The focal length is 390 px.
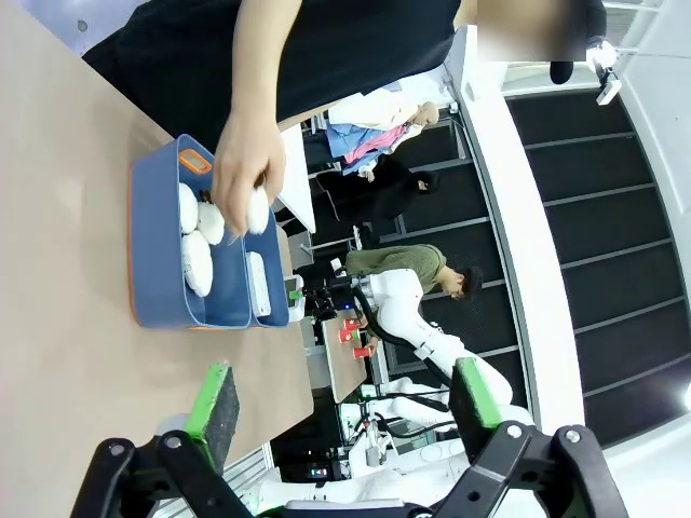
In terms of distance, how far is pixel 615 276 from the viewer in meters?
3.549

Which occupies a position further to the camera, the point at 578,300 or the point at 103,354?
the point at 578,300

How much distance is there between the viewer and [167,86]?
620 millimetres

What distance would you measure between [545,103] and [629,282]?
7.473 feet

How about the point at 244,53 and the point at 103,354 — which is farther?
the point at 244,53

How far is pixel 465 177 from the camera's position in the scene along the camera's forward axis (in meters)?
4.121

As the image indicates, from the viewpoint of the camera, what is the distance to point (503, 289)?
12.941 ft

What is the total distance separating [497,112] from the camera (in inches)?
157.89

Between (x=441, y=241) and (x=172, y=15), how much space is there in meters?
3.831

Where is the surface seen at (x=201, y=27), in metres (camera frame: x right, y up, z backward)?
(-0.244, 0.404, -0.550)

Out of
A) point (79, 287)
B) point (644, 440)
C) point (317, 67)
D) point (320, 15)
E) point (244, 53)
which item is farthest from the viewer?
point (644, 440)

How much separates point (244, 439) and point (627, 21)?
4.622 m

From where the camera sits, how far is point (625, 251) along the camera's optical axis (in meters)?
3.547

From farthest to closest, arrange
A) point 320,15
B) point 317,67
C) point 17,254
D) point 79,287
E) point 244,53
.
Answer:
point 317,67, point 320,15, point 244,53, point 79,287, point 17,254

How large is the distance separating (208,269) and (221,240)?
77 mm

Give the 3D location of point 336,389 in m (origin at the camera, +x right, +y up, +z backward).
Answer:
(-0.050, -0.721, -2.199)

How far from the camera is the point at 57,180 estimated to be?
363 mm

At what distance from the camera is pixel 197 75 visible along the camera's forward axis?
0.612 m

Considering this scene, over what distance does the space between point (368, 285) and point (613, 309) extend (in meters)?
3.799

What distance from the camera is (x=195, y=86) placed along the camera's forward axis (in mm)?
628

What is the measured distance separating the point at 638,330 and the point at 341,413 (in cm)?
349.6

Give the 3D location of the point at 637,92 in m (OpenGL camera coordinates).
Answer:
(3.402, 2.009, -3.313)
